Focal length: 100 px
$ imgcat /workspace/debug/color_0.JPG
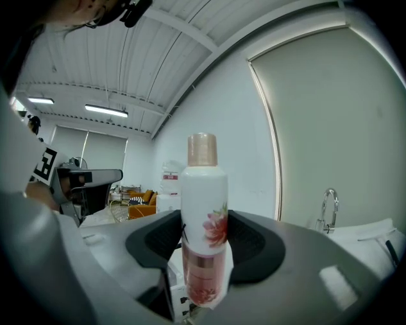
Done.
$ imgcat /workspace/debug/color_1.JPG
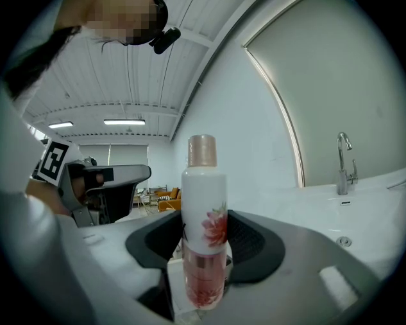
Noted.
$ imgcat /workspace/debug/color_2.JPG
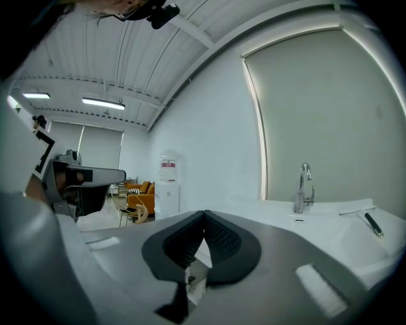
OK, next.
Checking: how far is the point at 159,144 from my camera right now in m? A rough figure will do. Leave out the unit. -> 2.5
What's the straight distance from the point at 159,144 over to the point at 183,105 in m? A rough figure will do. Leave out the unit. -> 1.3
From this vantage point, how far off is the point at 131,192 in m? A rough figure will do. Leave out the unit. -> 2.4
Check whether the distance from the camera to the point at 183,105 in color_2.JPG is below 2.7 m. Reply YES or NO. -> YES
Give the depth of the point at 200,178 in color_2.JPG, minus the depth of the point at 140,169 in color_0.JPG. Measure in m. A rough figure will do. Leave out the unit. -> -2.4
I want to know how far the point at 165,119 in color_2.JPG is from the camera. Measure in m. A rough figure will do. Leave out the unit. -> 2.4
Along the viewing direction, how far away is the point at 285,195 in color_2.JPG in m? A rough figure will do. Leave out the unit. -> 0.6
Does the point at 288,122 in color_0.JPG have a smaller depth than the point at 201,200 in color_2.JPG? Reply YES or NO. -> YES
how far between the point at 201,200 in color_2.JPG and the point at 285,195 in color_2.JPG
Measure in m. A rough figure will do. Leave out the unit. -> 0.8
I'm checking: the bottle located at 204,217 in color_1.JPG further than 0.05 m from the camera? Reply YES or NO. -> YES
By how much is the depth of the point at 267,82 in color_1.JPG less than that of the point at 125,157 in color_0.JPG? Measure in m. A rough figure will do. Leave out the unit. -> 2.6
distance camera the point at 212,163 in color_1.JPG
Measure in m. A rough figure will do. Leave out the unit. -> 0.1
